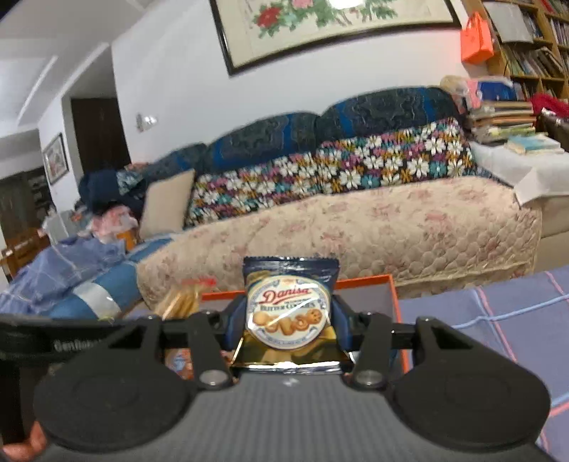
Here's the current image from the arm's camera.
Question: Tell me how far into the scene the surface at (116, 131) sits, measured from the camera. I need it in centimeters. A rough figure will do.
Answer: 273 cm

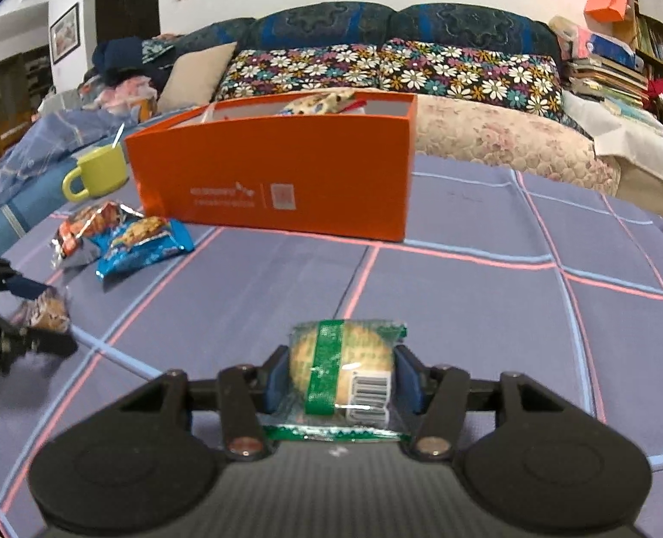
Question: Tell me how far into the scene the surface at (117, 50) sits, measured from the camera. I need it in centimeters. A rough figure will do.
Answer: 112 cm

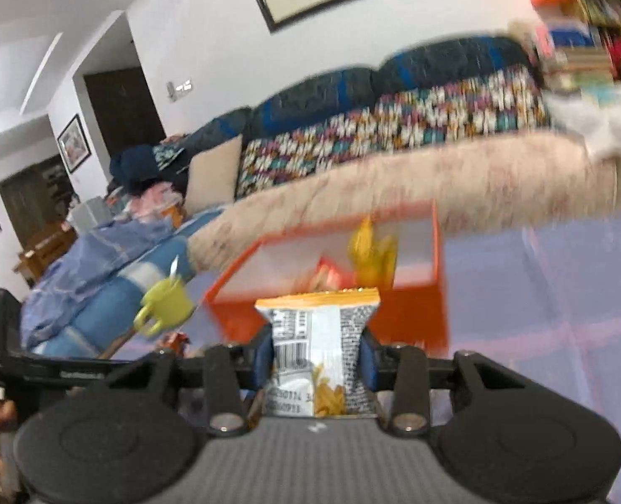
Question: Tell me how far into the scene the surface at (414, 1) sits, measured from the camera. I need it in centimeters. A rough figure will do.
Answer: 121 cm

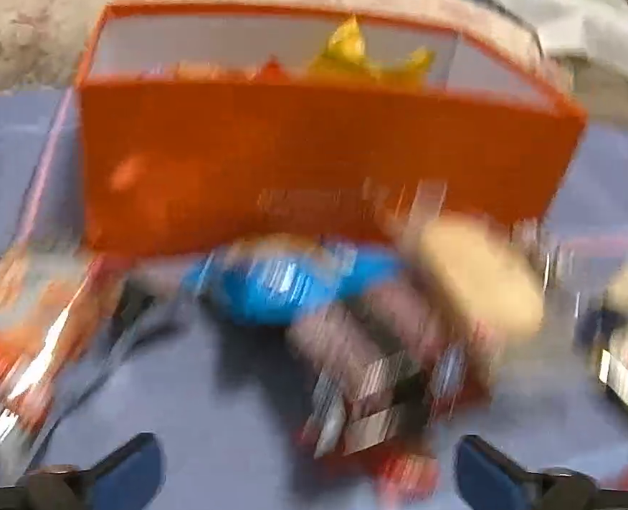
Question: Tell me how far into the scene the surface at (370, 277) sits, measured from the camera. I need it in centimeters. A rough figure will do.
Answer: 22 cm

